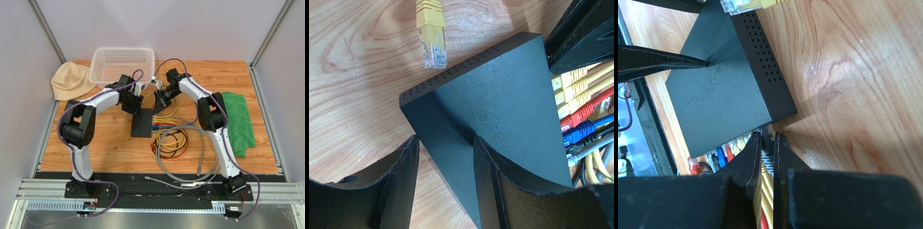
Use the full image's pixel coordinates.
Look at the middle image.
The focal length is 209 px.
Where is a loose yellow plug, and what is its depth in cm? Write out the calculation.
Position in the image: (432, 36)
Opposite edges: (419, 34), (444, 32)
Apparent size = √((444 − 419)² + (34 − 32)²) = 25 px
Real size ≈ 1.4 cm
Distance = focal length × real size ÷ apparent size = 209 × 1.4 ÷ 25 = 11.7 cm
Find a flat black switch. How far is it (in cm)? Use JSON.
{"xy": [499, 103], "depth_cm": 14.2}
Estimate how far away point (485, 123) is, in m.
0.147
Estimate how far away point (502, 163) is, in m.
0.094
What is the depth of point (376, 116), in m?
0.155
